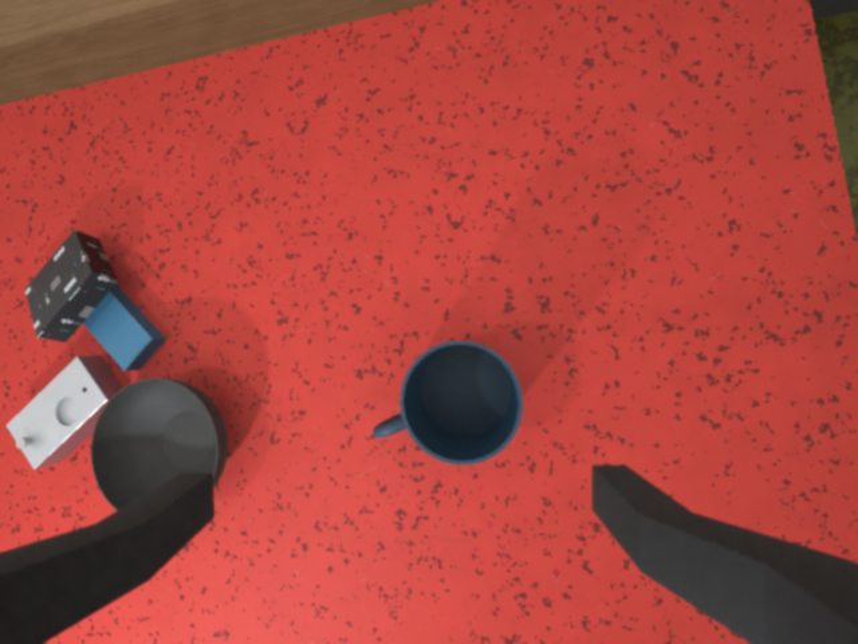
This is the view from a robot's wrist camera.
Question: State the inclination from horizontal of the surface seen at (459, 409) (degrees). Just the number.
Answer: 0

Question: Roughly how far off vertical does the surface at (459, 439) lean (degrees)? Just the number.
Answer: 2

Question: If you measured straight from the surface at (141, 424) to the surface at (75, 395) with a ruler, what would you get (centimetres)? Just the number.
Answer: 7.4

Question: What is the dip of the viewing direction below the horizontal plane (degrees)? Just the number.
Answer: 81

